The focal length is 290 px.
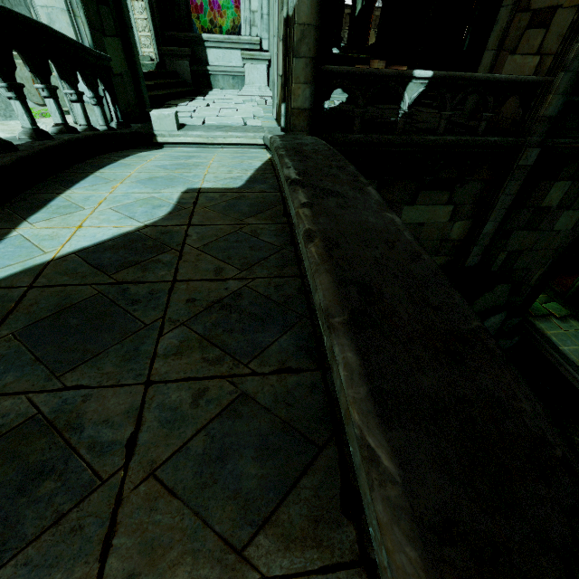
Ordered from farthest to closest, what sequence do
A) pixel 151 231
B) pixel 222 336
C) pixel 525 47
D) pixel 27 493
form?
pixel 525 47 → pixel 151 231 → pixel 222 336 → pixel 27 493

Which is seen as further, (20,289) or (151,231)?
(151,231)

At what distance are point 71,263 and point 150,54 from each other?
423 inches

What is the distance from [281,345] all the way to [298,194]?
1.36 metres

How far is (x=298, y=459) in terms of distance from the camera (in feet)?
4.13

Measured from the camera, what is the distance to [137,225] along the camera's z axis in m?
2.55

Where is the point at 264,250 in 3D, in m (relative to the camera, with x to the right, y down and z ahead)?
(-0.20, -0.32, 2.36)

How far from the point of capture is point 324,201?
236cm

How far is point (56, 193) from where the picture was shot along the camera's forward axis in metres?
3.02

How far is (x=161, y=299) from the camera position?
6.21 ft

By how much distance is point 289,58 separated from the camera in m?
5.60

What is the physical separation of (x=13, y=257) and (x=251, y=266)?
1.75 m

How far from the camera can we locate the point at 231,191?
3.27 m

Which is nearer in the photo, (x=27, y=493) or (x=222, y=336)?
(x=27, y=493)

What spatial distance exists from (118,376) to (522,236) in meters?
11.5

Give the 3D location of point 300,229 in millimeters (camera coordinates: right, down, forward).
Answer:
(81, -433, 2084)

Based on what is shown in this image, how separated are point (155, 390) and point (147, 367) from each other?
5.9 inches

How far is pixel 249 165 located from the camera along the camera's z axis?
4.27 meters

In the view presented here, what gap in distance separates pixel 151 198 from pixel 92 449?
247cm

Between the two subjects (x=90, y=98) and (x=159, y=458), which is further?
(x=90, y=98)

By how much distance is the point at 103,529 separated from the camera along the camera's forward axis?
1059 mm

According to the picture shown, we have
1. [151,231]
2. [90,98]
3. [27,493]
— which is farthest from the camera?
[90,98]

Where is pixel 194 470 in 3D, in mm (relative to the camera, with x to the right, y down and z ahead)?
(-394, 756, 1207)
